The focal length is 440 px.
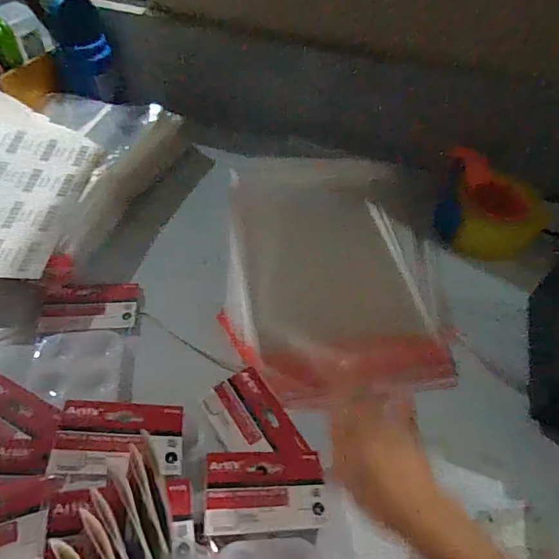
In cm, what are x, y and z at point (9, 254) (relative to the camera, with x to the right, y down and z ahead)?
(-29.0, -2.7, 47.5)

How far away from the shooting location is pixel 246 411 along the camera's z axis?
0.422 m

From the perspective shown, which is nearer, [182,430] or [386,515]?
[386,515]

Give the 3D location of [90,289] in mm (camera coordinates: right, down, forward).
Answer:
(-214, 11, 500)

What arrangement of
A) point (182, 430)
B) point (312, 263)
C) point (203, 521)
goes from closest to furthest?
point (203, 521) < point (182, 430) < point (312, 263)

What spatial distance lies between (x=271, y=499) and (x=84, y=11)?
0.707 meters

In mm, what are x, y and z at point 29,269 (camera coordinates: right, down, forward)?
(-266, -11, 469)

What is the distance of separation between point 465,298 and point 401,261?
8.9cm

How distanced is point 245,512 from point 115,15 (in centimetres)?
70.0

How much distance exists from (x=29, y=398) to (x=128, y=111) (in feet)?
1.512

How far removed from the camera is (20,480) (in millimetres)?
358

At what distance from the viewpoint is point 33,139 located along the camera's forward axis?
0.575 m

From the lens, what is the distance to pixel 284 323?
0.492 metres

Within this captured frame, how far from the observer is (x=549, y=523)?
377 mm

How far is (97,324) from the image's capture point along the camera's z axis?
1.578 ft

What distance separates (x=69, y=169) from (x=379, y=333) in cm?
43.4

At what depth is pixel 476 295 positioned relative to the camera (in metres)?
0.524

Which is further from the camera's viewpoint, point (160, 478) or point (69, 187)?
point (69, 187)

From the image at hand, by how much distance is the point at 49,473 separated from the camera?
0.339 metres

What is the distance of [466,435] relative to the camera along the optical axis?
1.404 ft

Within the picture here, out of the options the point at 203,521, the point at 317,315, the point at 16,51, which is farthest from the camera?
the point at 16,51

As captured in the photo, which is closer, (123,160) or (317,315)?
(317,315)

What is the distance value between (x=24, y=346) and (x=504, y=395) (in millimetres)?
498
